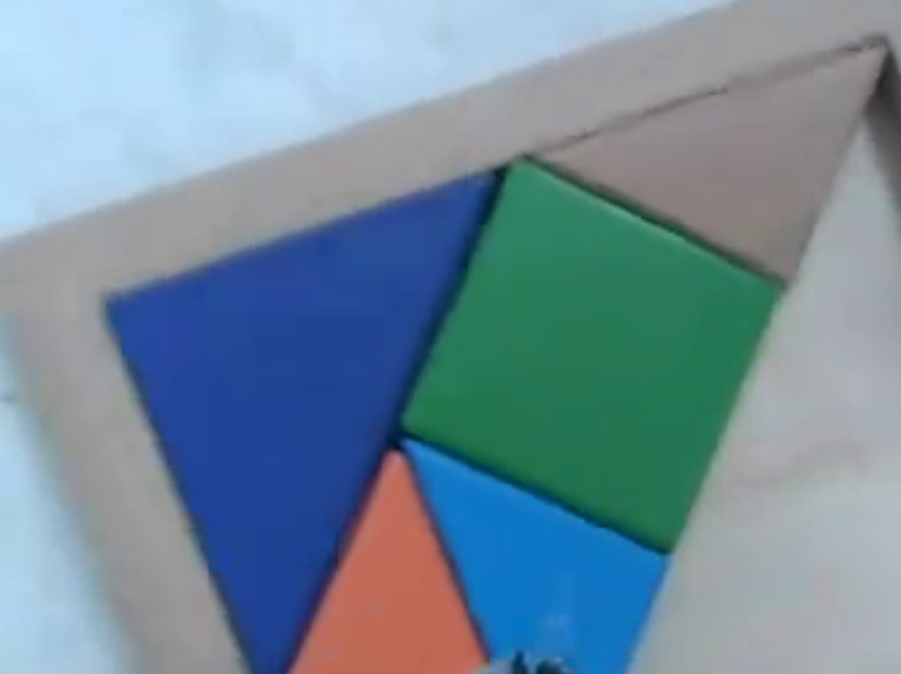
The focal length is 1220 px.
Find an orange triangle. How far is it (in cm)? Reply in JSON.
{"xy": [377, 650], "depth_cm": 14.3}
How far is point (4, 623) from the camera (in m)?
0.145
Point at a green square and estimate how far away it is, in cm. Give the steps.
Pixel: (593, 347)
Opposite edges: (456, 294), (727, 417)
Size in pixels = sqrt((727 - 456)**2 + (417 - 294)**2) = 298 px
Physical size ~ 3.6 cm
Depth = focal length * physical size / size in pixels = 1220 * 3.6 / 298 = 14.7 cm
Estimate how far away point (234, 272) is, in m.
0.145
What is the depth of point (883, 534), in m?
0.159
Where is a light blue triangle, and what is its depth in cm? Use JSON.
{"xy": [539, 583], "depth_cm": 14.6}
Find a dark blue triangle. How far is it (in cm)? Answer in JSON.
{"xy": [288, 364], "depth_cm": 14.4}
